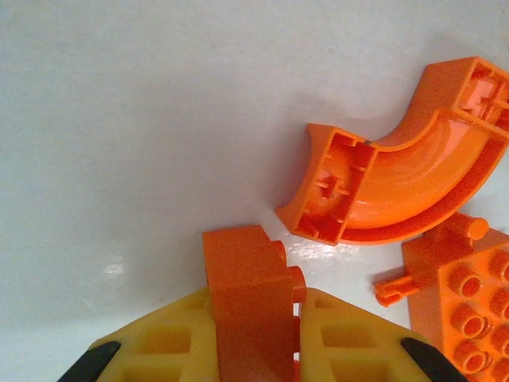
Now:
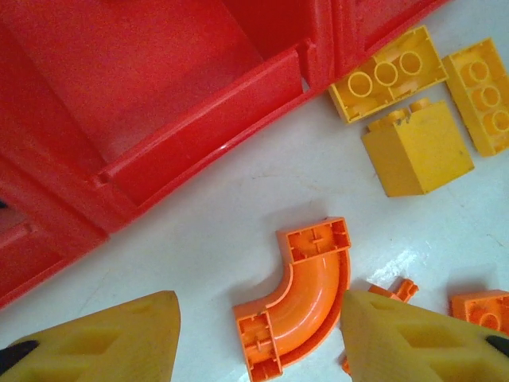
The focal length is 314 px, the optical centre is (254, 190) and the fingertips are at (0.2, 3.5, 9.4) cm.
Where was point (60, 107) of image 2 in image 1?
out of view
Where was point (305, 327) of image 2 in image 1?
[391, 210]
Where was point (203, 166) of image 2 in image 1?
out of view
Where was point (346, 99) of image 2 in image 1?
out of view
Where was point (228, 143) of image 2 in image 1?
out of view
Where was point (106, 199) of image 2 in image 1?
out of view
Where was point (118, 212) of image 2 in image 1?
out of view
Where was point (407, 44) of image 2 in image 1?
out of view
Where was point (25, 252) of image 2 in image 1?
out of view
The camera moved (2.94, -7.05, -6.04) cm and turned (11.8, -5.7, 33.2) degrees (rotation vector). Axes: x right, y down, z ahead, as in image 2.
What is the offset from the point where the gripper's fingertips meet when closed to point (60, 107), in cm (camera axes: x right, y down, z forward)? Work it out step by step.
In image 1: out of view, so can't triangulate
Depth by eye ~ 14.2 cm
Right of the camera = (x - centre x) * depth / focal length = (60 - 254) * 14.2 / 314 = -8.8 cm
Down from the camera = (y - centre y) * depth / focal length = (107 - 190) * 14.2 / 314 = -3.8 cm
Offset = (right, down, depth) - fingertips = (-8.8, -3.8, 14.2) - (0.2, 3.5, 9.4) = (-9.0, -7.3, 4.8) cm
Between the fingers? no
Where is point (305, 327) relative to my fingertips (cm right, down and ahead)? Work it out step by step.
In image 1: (391, 210)
Lens distortion: small
Corrected for the turn = (391, 210) rotated by (-11.8, 5.7, -33.2) degrees = (436, 182)
Disparity in y = 182 - 327 = -145 px
Pixels from centre = 182 - 190 = -8 px
Depth = (focal length * move down - pixels from centre * move ahead) / disparity = (314 * (-7.05) - (-8) * (-6.04)) / (-145) = (-2213.7 - 48.32) / (-145) = -2262.02 / (-145) = 15.6 cm
Right of the camera = (x - centre x) * depth / focal length = (305 - 254) * 15.6 / 314 = 2.5 cm
Down from the camera = (y - centre y) * depth / focal length = (327 - 190) * 15.6 / 314 = 6.8 cm
Offset = (right, down, depth) - fingertips = (2.5, 6.8, 15.6) - (0.2, 3.5, 9.4) = (2.3, 3.3, 6.2) cm
Between the fingers? no
